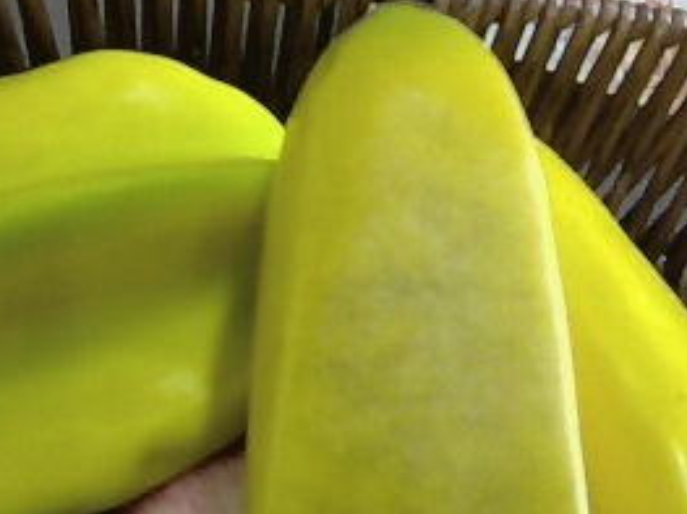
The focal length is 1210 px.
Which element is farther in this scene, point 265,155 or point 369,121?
point 265,155

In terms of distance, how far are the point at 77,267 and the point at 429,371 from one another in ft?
0.188

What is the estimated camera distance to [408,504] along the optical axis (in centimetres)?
12.4

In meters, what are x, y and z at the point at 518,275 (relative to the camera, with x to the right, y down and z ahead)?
(0.019, 0.002, 0.136)

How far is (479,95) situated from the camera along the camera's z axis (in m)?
0.150

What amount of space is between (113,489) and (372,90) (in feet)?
0.220

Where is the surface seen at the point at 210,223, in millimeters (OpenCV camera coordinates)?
(-18, -5, 167)

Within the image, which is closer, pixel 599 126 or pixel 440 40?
pixel 440 40

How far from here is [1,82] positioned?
184mm

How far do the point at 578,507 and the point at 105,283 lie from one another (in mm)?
71

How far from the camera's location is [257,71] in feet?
0.693

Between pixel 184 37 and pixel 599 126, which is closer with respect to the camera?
pixel 184 37

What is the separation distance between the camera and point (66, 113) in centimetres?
17.4

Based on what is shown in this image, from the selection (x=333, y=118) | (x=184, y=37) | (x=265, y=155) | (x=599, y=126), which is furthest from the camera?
(x=599, y=126)

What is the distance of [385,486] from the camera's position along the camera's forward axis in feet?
0.409

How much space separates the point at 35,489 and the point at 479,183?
75 mm

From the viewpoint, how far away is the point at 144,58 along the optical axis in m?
0.186

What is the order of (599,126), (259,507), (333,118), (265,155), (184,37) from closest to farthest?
(259,507), (333,118), (265,155), (184,37), (599,126)

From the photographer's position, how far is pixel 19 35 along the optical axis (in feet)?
0.663

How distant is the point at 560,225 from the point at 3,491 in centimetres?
8.3

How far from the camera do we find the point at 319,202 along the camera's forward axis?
0.143 metres

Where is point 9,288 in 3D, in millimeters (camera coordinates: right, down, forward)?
(-45, 4, 160)

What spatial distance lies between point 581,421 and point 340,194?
1.49 inches
